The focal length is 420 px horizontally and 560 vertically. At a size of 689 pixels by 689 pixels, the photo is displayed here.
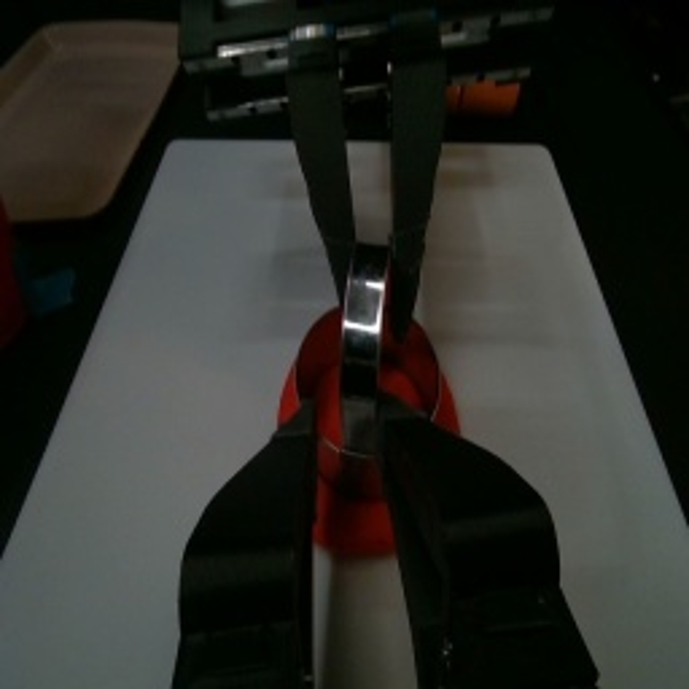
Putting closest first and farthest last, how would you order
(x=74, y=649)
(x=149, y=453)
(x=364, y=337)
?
(x=364, y=337), (x=74, y=649), (x=149, y=453)

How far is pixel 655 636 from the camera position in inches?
6.12

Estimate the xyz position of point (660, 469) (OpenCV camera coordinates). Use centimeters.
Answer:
(14.2, 4.1, 18.8)

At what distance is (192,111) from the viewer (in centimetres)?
32.8

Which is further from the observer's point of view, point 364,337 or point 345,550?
point 345,550

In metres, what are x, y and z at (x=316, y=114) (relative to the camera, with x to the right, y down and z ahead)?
(-0.012, -0.066, 0.157)

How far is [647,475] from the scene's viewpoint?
187 millimetres

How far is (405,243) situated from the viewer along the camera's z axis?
0.537 feet

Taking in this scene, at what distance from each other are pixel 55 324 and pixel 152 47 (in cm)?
24.6

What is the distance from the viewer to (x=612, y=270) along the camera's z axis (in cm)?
25.0

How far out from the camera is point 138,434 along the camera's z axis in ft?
0.632

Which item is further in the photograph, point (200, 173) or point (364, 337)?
point (200, 173)

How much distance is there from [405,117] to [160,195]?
0.187 metres

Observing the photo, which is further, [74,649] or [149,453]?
[149,453]

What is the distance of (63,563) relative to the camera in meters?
0.164

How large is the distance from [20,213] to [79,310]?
0.275 ft

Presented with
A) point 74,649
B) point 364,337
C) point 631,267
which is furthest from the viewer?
point 631,267

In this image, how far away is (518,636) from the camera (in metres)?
0.067

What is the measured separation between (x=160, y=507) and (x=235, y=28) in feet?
0.478

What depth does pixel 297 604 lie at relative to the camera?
0.070 meters

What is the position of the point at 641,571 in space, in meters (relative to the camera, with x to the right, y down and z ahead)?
(0.118, 0.067, 0.166)

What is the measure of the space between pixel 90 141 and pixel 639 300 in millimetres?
373

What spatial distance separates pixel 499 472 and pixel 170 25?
44.1cm
